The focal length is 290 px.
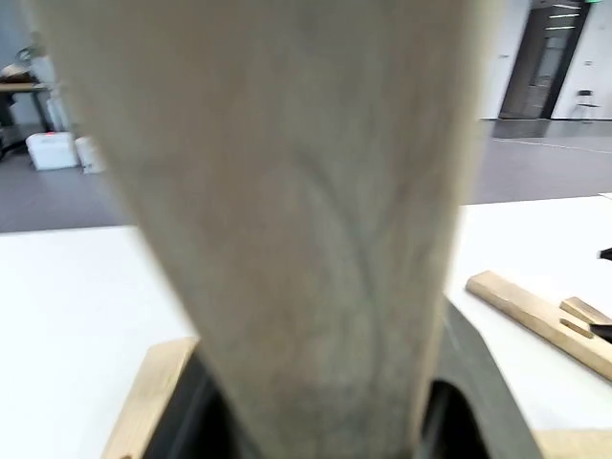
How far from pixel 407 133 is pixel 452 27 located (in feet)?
0.045

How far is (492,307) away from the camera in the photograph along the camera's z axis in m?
0.336

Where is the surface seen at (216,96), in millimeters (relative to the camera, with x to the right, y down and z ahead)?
(-13, -20, 38)

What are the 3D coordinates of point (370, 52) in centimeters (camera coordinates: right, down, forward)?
(0.7, -2.5, 3.7)

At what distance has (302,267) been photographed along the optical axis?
0.047 meters

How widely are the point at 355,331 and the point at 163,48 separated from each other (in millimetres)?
50

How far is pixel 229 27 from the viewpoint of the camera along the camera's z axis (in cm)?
3.6

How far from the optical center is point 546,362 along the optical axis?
0.277 metres

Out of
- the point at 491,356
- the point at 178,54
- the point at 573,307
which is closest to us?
the point at 178,54

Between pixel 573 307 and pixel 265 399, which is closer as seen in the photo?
pixel 265 399

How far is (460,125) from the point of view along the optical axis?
41 millimetres

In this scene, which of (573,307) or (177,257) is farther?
(573,307)

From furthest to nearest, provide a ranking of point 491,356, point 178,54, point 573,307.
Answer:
1. point 573,307
2. point 491,356
3. point 178,54

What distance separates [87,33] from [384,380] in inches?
2.70

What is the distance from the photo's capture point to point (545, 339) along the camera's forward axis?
11.88 inches

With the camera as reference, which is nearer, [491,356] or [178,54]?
[178,54]

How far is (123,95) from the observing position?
0.125 feet

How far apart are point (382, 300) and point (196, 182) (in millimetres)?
35

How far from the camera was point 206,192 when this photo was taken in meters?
0.042

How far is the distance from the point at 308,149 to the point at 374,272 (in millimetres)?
22

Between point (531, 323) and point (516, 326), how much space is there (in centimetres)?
1.4

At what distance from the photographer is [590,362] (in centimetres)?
27.0

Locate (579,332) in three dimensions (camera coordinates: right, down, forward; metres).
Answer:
(0.263, 0.087, 0.287)
